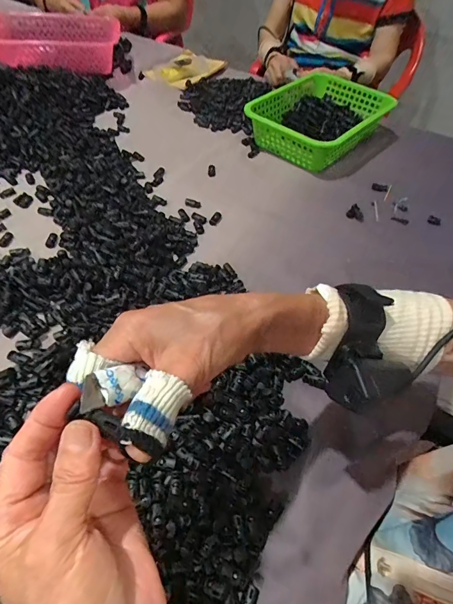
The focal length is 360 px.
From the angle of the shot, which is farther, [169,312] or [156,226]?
[156,226]

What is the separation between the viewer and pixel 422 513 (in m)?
0.324

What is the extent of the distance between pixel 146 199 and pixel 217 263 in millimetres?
193

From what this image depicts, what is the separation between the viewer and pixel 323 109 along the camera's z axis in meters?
0.800

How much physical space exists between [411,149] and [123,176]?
0.674m

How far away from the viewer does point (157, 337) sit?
0.204 meters

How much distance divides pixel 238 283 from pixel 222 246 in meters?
0.093

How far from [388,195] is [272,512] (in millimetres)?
601

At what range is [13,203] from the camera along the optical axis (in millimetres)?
635

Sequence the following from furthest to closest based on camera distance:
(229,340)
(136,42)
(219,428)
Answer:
(136,42), (219,428), (229,340)

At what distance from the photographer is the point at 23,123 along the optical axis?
2.422ft

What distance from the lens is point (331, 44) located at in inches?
40.25

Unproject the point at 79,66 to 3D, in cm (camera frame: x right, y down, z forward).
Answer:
(-35.9, -57.2, 87.9)

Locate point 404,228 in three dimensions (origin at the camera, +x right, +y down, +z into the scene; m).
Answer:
(0.323, -0.133, 0.657)

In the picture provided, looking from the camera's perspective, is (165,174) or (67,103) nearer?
(165,174)

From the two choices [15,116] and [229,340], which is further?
[15,116]

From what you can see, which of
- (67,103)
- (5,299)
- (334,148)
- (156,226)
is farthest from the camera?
(67,103)

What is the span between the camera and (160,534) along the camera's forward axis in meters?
0.323

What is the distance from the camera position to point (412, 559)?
28.9 cm

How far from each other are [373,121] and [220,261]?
1.521 feet

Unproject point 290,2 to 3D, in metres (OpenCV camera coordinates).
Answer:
(0.178, -0.831, 1.002)

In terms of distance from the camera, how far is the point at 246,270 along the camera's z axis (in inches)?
23.05

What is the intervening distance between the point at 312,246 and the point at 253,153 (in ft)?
0.873
